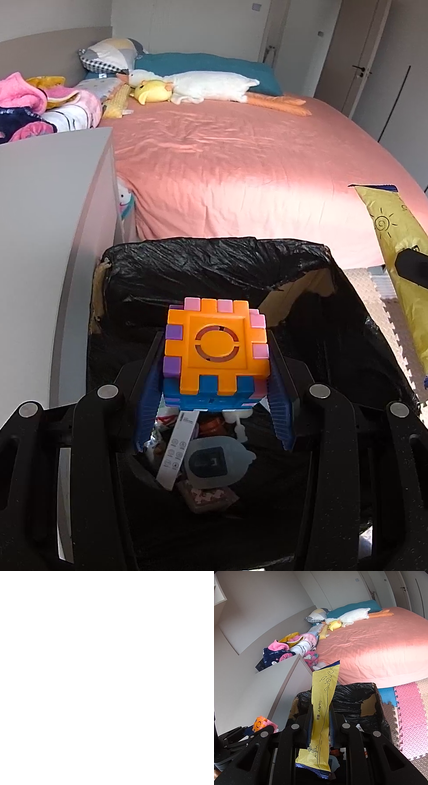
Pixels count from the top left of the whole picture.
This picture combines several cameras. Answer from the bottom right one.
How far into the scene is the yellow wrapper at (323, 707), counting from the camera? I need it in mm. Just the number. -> 109
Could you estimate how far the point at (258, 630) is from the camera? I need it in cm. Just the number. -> 76.9
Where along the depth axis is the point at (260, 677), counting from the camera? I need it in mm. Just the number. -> 568
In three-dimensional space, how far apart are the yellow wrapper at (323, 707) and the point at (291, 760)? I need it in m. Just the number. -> 0.072
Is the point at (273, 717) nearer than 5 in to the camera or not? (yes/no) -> No
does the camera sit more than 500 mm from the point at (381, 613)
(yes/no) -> Yes
